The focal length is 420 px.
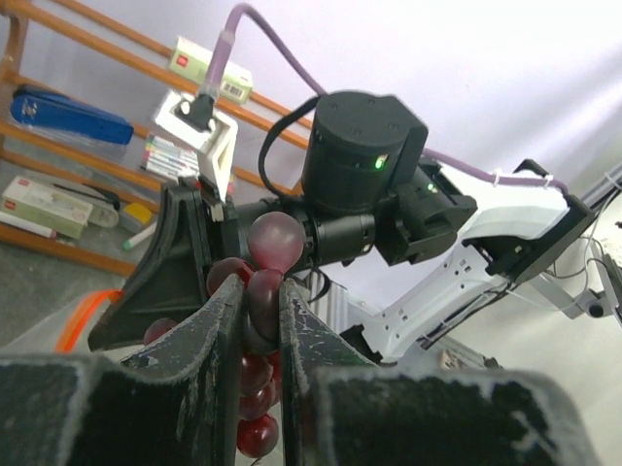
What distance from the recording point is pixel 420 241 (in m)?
0.30

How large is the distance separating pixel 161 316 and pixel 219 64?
16.3cm

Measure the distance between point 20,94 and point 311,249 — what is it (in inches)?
18.49

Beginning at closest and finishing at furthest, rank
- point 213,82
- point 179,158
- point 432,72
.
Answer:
point 213,82 → point 179,158 → point 432,72

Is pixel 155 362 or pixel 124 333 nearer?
pixel 155 362

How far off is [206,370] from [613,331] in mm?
1418

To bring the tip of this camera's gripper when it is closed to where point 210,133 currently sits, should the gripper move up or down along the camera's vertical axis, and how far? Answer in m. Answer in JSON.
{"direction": "up", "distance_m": 0.079}

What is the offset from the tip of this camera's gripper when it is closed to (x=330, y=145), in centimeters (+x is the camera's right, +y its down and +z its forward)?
(2.8, -6.9, 9.5)

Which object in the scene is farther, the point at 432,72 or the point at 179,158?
the point at 432,72

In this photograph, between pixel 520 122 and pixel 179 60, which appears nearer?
pixel 179 60

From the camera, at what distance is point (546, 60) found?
0.69 meters

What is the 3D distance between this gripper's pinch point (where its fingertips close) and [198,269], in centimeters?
12.2

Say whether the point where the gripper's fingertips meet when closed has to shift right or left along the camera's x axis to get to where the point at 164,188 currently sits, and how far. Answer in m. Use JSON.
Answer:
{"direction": "left", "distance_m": 0.077}

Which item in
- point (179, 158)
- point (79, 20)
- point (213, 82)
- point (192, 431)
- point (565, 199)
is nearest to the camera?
point (192, 431)

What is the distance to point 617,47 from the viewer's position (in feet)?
2.21

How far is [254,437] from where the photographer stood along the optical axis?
0.505ft

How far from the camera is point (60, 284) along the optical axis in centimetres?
55.2

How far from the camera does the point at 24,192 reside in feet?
1.83

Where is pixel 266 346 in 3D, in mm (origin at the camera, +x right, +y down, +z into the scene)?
(-15, 37, 136)

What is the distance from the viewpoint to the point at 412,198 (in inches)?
11.94

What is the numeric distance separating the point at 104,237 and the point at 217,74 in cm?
48.8

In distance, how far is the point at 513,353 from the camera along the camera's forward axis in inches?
46.44

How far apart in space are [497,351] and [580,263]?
0.40 meters

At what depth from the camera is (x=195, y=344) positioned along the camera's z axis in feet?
0.28

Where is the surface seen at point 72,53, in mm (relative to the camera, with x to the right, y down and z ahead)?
(-408, -307, 686)

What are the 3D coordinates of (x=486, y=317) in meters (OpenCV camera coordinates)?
(0.450, 0.220, 1.113)

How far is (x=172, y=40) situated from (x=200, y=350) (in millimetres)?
711
